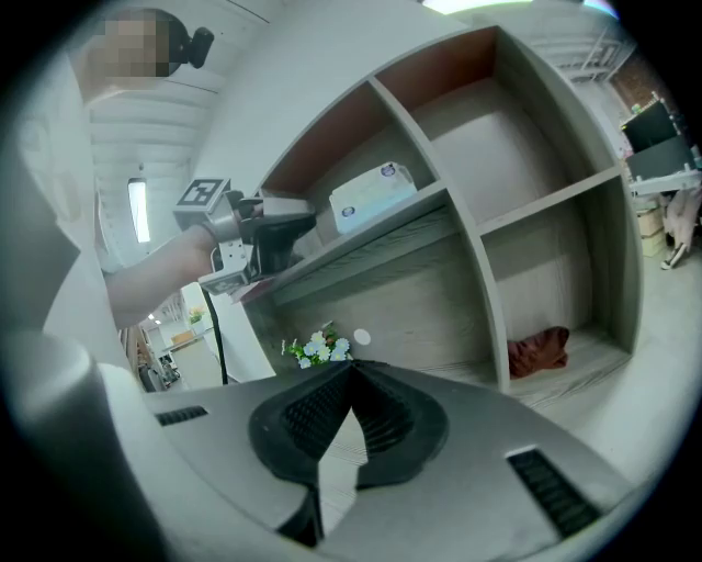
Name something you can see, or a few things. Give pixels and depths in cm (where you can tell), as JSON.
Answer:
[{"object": "pack", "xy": [373, 197], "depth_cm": 24.5}, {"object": "red cloth", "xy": [538, 351]}]

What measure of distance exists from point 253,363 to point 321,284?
985 millimetres

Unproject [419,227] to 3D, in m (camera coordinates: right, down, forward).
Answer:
(0.128, -0.095, 0.293)

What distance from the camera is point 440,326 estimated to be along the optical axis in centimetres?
32.8

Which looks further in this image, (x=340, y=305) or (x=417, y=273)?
(x=340, y=305)

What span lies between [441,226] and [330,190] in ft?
0.90

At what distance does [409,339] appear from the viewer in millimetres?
371

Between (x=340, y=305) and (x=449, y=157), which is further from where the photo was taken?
(x=340, y=305)

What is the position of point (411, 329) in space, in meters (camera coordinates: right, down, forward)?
(0.139, 0.121, 0.363)

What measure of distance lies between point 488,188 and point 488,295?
0.687ft

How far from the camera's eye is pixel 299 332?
57.9cm

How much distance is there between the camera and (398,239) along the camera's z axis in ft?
1.05

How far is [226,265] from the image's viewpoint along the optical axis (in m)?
0.16

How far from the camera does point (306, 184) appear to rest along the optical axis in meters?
0.40

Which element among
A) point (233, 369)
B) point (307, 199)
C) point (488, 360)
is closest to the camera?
point (488, 360)

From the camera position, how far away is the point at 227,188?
0.17 meters

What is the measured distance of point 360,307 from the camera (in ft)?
1.38

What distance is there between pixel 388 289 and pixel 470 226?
9.10 inches
